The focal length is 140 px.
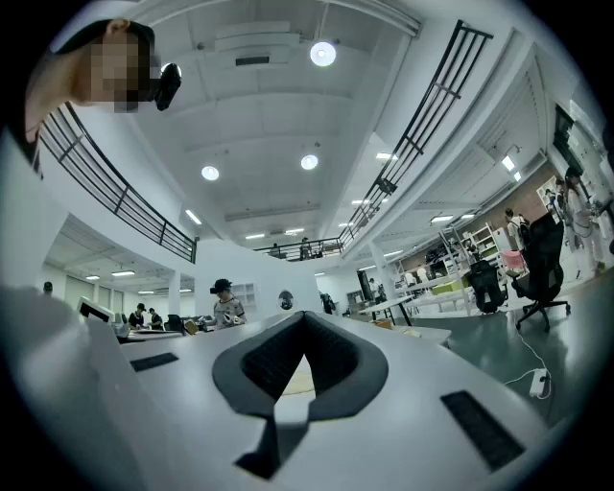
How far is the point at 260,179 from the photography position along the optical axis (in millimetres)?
5560

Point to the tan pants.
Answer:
(299,381)

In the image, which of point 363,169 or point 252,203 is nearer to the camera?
point 363,169

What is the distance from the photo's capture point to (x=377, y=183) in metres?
3.731

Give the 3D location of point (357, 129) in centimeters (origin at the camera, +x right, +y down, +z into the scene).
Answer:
(153.0, -345.0, 367.3)

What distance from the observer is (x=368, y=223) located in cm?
402.9

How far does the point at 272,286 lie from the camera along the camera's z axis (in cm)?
424.5

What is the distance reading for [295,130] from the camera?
4019mm

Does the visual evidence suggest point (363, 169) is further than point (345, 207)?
No

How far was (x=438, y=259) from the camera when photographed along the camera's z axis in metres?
2.204

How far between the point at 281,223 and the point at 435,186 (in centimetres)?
771.9

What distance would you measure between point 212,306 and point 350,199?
737.5cm

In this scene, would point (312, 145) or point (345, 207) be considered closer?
point (312, 145)

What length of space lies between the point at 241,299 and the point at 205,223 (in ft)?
13.391

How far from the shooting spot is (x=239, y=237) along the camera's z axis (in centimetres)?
883.4

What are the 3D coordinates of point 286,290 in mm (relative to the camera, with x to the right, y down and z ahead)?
(-648, 1473, 4286)

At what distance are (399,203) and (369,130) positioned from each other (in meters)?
2.424

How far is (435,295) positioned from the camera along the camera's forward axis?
9.868ft
